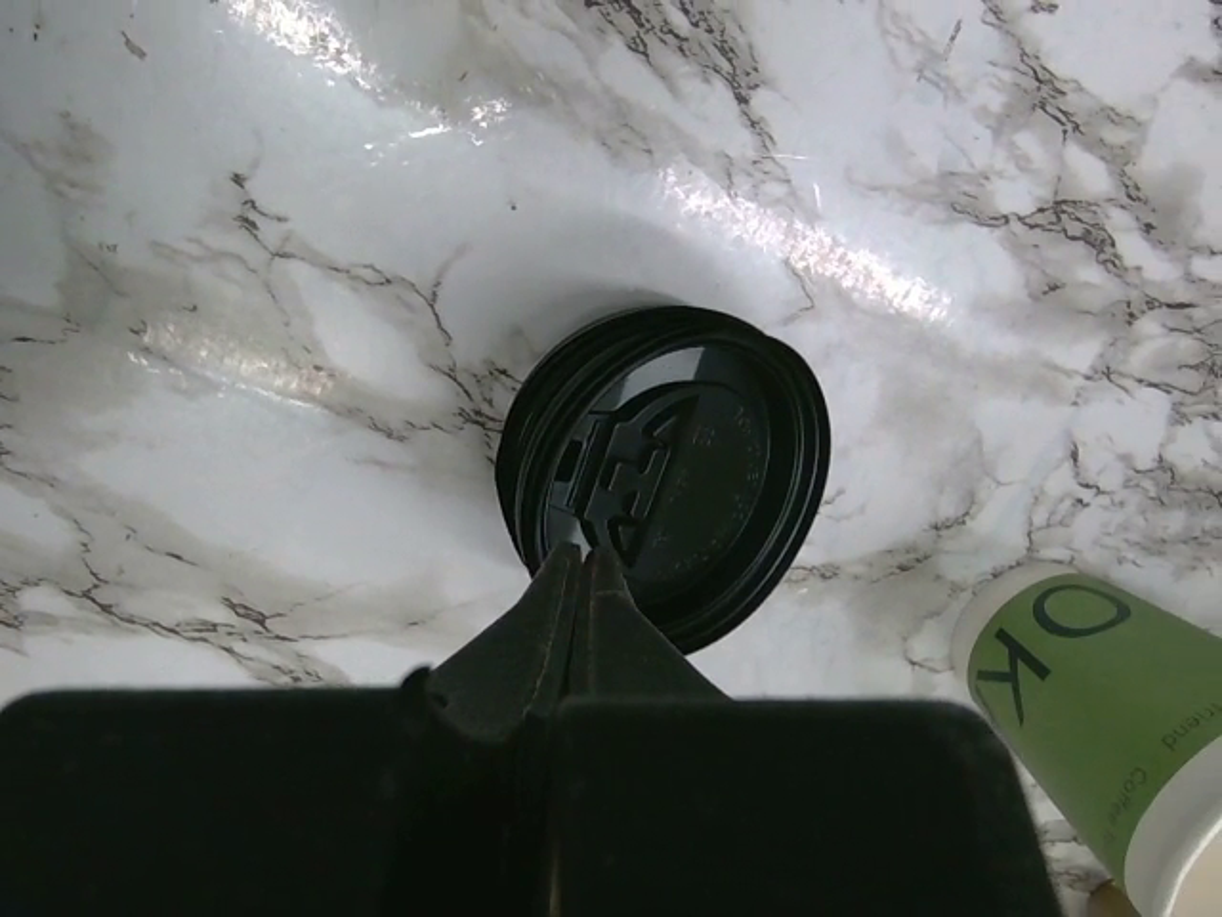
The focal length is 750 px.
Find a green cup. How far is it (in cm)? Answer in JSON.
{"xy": [1100, 686], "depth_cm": 21.9}
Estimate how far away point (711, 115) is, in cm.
19.9
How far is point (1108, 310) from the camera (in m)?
0.25
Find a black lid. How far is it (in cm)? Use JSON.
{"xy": [669, 440], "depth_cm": 19.3}
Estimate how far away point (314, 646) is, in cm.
23.3
